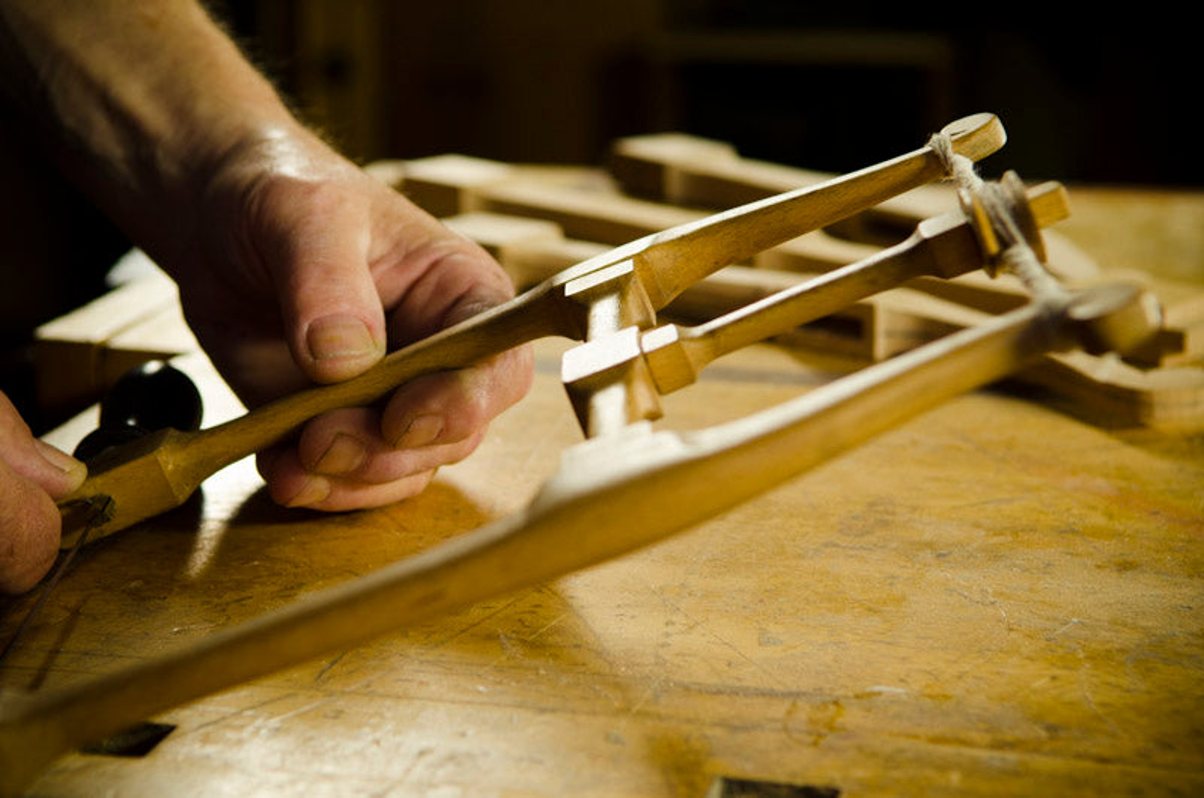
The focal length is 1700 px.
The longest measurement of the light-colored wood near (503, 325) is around 30.9 centimeters.
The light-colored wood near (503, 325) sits 52.9 centimeters from the camera.
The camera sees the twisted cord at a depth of 45.9 centimeters.
